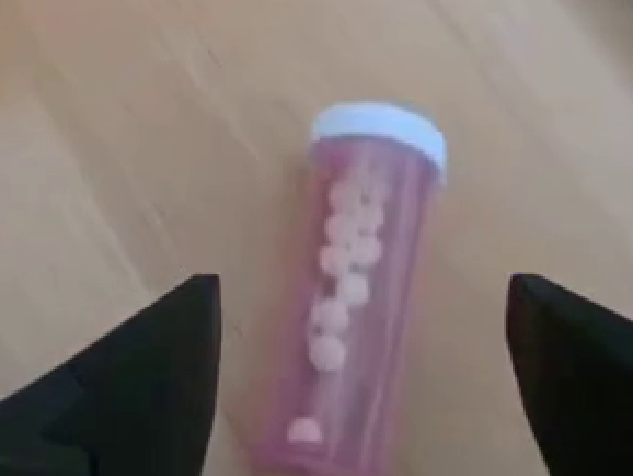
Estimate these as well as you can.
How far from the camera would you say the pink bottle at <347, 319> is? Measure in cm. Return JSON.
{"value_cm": 13.7}
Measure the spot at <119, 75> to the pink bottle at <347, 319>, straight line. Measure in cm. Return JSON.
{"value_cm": 6.6}
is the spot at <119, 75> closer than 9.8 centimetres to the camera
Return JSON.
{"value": false}
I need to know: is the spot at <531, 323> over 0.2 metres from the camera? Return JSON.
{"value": false}
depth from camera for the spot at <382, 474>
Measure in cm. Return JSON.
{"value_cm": 12.9}
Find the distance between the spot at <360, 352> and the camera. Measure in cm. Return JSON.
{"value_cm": 13.6}
